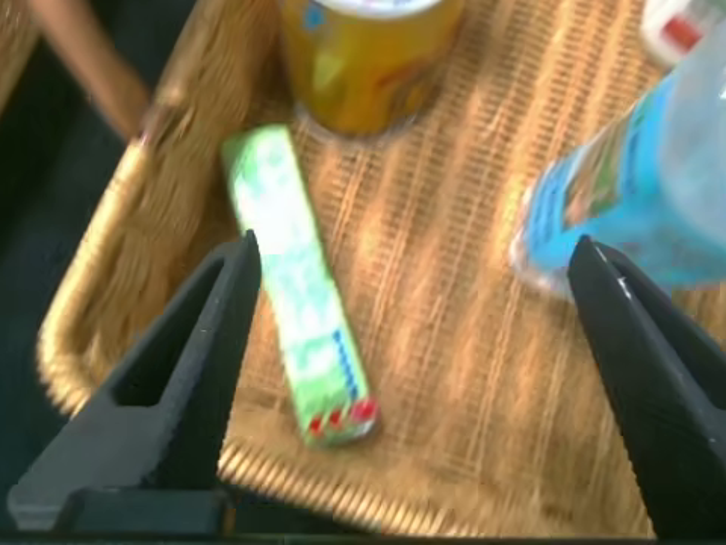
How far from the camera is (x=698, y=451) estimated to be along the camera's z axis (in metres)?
0.078

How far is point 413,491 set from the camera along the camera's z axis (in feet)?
0.568

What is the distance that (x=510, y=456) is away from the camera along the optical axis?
0.698ft

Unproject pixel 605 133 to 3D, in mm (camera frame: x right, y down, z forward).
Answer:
(83, -47, 164)

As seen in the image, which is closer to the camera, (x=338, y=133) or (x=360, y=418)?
(x=360, y=418)

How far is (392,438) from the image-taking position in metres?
0.211

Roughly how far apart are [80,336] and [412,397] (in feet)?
0.425

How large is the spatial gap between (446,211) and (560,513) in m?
0.144

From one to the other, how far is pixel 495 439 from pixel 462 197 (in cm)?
11.1

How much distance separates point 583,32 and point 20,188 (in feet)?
0.933

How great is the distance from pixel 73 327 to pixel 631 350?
152 millimetres

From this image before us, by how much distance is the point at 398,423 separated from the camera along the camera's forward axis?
8.34 inches

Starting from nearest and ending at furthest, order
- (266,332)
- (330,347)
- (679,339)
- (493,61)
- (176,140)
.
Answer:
1. (679,339)
2. (176,140)
3. (330,347)
4. (266,332)
5. (493,61)

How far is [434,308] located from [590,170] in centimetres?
8.9

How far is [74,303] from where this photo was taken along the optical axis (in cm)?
15.0

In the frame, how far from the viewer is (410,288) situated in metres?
0.223

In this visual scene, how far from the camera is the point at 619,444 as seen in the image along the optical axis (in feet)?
0.714

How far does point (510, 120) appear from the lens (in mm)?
243

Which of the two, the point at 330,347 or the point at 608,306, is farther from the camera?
the point at 330,347

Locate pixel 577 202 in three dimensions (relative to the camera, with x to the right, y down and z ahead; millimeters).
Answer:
(74, -24, 168)

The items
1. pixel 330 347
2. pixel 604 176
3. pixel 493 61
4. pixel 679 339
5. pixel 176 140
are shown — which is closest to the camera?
pixel 679 339

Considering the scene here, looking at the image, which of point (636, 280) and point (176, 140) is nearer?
point (636, 280)

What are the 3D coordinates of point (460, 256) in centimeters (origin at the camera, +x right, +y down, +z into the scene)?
(4.6, -0.7, 22.7)
